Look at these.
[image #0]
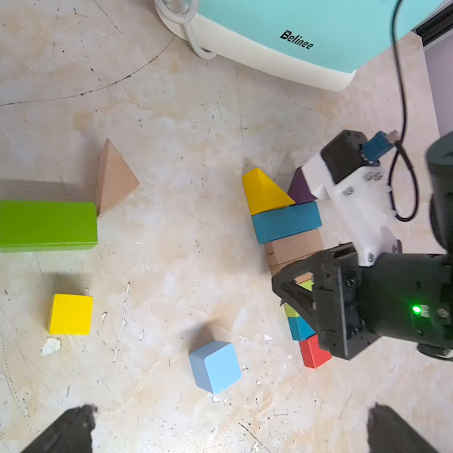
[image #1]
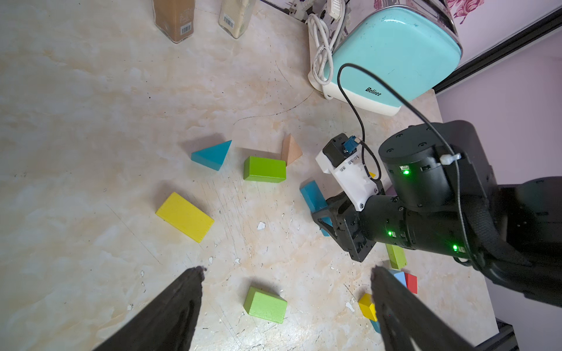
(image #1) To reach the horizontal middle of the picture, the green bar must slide left.
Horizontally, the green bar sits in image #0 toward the left.
